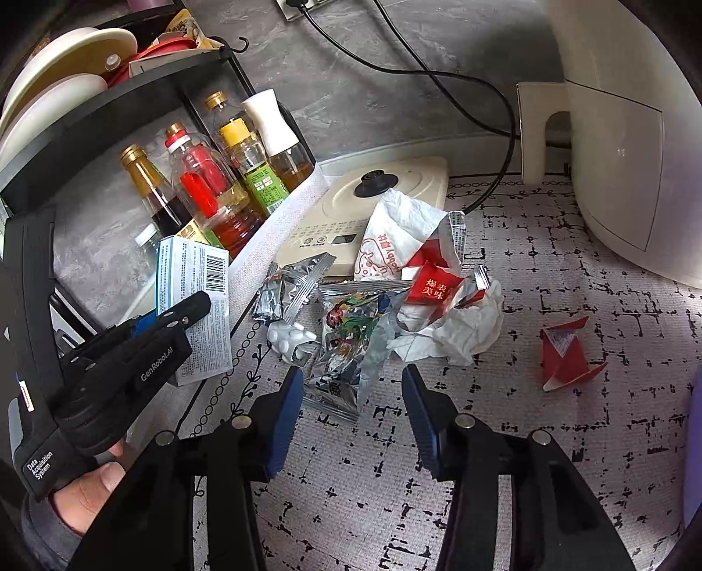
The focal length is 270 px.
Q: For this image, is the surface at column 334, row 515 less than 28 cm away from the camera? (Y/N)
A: Y.
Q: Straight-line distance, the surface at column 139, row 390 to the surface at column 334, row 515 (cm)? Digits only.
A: 12.0
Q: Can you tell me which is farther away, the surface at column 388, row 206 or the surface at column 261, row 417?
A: surface at column 388, row 206
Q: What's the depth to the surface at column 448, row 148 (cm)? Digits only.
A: 30.5
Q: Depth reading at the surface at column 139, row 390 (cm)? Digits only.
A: 8.3
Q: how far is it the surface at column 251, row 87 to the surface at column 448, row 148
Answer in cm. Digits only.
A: 31.9
